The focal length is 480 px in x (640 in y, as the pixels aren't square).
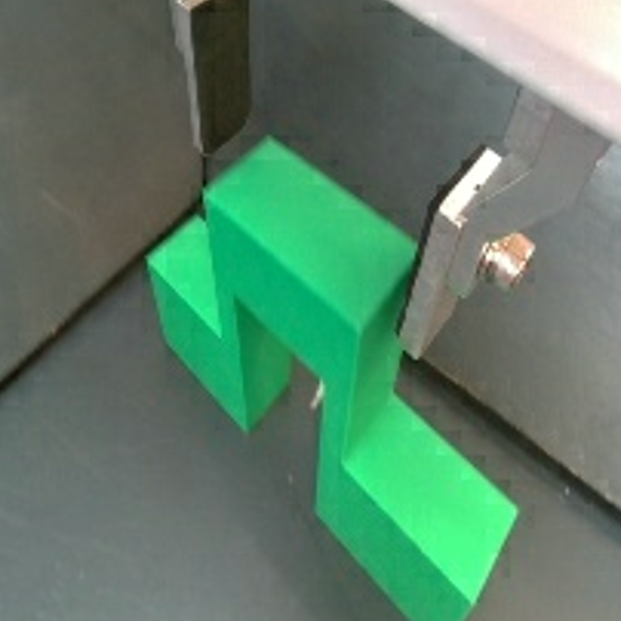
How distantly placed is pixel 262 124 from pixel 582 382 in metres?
0.191

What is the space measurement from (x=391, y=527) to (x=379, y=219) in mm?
76

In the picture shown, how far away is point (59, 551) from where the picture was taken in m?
0.190

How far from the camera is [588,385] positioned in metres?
0.206

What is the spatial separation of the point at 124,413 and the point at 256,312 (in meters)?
0.102

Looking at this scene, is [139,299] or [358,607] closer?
[358,607]

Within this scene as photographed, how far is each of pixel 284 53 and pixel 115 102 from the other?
97 millimetres

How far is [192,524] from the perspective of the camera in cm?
20.0

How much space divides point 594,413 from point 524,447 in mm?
31

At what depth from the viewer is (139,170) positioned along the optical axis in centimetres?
26.7

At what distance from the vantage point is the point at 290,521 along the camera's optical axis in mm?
202

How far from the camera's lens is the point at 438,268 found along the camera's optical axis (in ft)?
0.390

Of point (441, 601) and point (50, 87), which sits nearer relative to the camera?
point (441, 601)

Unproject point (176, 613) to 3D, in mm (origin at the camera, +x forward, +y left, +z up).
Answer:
(182, 52, -88)

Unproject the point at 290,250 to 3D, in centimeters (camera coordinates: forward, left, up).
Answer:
(13.8, 0.6, 1.3)

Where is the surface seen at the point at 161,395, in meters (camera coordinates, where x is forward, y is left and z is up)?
(0.230, 0.073, -0.031)

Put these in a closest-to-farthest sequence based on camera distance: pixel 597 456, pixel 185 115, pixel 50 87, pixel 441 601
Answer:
pixel 441 601, pixel 597 456, pixel 50 87, pixel 185 115

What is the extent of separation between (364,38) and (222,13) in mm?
120

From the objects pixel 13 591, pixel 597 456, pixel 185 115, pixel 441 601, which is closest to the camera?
pixel 441 601

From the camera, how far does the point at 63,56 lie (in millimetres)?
243

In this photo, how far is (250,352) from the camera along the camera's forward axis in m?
0.194

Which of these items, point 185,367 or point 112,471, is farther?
point 185,367

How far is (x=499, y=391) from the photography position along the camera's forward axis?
219mm
